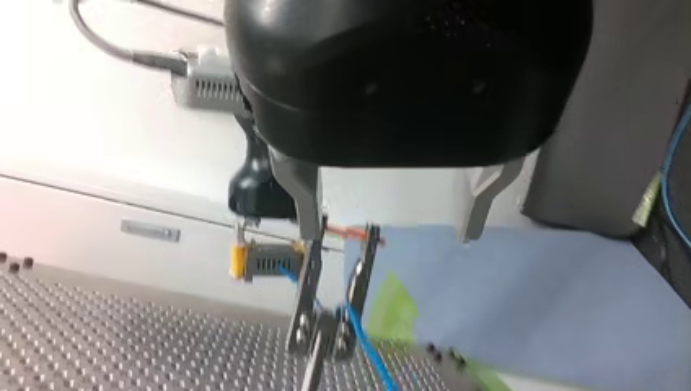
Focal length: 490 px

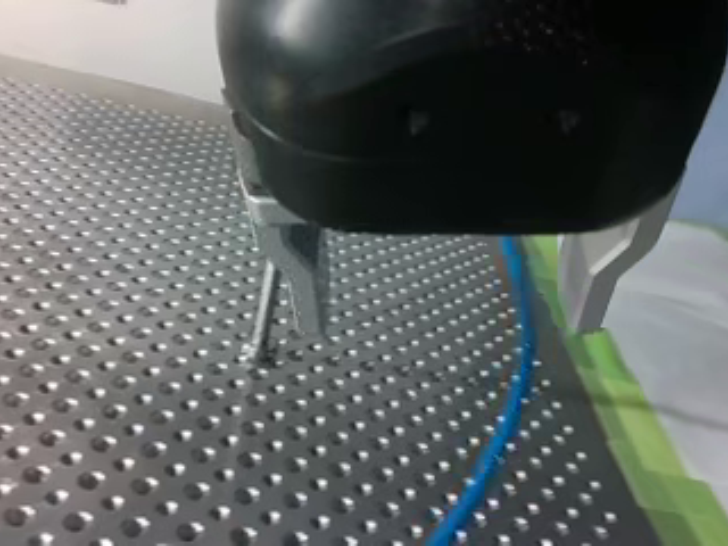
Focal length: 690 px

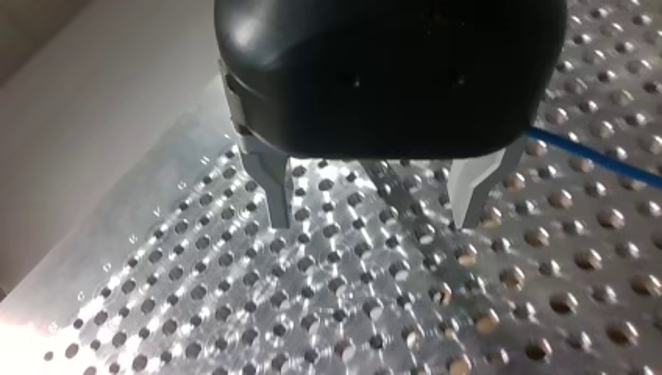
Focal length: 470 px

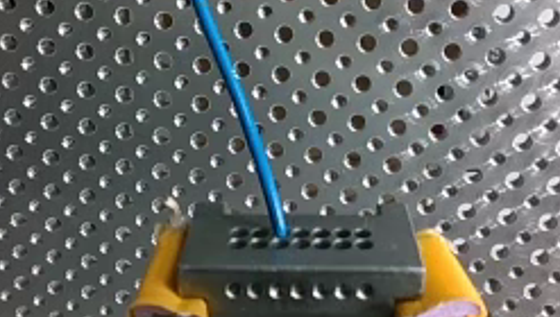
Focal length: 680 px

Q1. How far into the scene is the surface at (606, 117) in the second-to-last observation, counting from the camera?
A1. 0.209 m.

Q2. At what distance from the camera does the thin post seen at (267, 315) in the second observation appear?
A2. 0.360 m.

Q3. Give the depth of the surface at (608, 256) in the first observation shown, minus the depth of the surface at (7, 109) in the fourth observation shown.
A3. 0.727 m.

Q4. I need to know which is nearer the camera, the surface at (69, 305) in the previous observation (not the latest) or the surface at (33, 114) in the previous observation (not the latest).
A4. The surface at (69, 305) in the previous observation (not the latest).

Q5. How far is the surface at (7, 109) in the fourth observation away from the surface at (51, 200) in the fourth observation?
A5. 0.052 m.

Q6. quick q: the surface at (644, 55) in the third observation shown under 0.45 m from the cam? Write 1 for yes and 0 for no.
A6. 1

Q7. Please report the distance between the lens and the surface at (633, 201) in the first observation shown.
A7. 1.118 m.

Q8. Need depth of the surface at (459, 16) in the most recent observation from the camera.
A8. 0.309 m.

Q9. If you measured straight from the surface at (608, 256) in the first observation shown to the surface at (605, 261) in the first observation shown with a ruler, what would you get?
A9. 0.024 m.

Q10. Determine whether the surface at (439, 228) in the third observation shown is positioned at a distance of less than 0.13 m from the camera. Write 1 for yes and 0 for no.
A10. 0

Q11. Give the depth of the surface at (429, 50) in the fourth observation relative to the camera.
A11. 0.312 m.

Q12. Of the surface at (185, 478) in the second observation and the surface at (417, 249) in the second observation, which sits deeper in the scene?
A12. The surface at (417, 249) in the second observation.

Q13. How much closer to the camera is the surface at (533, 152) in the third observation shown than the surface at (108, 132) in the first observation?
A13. 0.988 m.

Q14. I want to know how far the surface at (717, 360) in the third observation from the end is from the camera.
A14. 0.508 m.

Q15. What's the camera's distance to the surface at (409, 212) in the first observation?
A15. 1.287 m.

